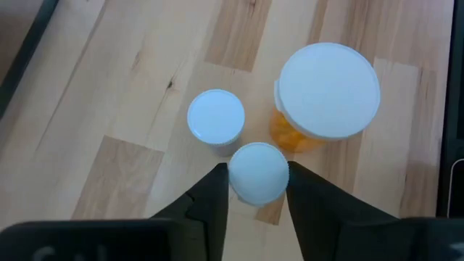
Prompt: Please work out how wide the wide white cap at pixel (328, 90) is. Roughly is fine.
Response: roughly 44 mm

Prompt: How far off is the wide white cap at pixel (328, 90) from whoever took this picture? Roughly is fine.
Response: 102 mm.

